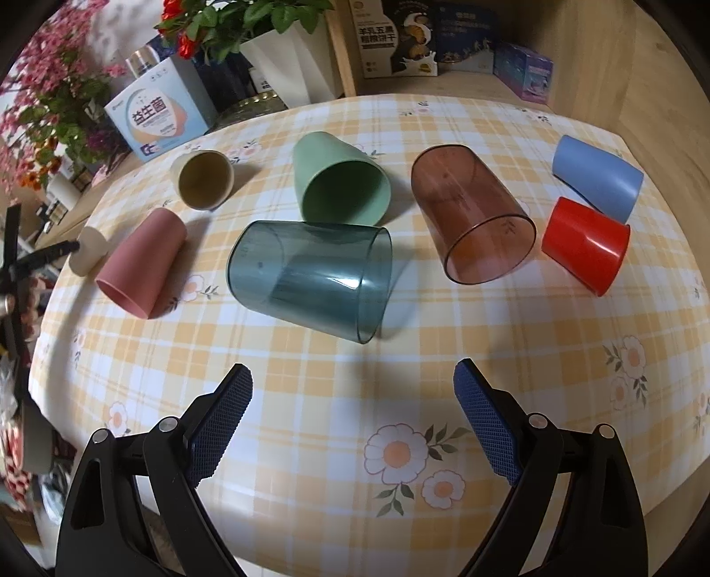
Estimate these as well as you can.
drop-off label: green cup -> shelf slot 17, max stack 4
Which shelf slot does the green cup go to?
The green cup goes to shelf slot 17.
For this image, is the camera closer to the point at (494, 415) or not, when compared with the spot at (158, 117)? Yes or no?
yes
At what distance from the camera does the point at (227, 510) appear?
5.3 in
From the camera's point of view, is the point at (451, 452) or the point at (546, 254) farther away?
the point at (546, 254)
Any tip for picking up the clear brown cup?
Grip gently around the sides
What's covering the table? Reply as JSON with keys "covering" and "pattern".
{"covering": "tablecloth", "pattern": "yellow and white checks with flowers"}
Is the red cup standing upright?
No, the red cup is lying on its side.
